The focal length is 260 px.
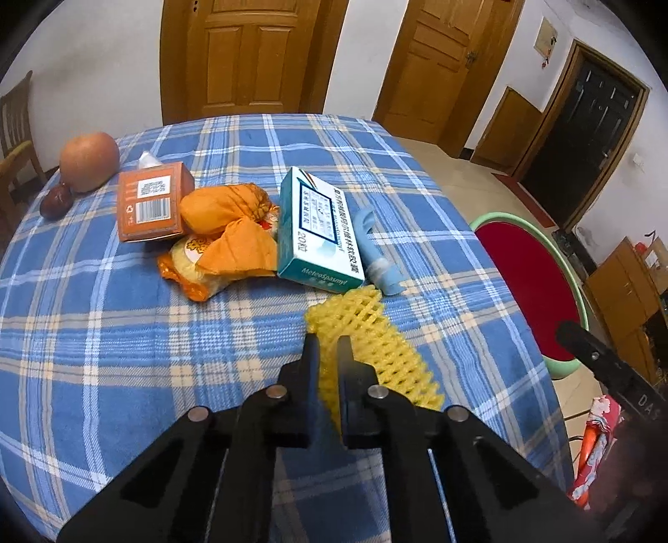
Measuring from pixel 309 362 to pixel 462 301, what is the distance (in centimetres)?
13.7

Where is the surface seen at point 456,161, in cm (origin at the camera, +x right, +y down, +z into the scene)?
(108.0, -99.3, 187.1)

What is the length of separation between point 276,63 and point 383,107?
761 millimetres

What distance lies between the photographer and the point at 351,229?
6.70 inches

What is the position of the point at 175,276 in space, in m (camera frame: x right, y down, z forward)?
(-0.090, 0.000, 0.129)

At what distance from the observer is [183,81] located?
102.2cm

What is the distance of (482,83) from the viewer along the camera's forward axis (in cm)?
133.8

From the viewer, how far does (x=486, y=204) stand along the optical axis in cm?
151.1

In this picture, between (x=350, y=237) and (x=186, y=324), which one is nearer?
(x=186, y=324)

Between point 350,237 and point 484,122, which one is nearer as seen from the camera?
point 350,237

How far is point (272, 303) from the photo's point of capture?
0.15 metres

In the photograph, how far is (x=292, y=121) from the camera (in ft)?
1.03

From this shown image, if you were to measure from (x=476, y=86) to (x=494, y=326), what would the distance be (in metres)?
2.25

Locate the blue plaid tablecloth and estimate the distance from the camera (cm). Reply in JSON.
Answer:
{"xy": [125, 334], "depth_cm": 11.3}

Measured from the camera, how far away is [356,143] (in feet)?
0.99

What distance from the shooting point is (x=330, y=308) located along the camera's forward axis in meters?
0.14

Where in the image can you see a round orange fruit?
[89, 161]

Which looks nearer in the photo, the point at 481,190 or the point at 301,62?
the point at 301,62

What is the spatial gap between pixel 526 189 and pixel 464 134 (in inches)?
43.01

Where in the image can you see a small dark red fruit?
(55, 201)
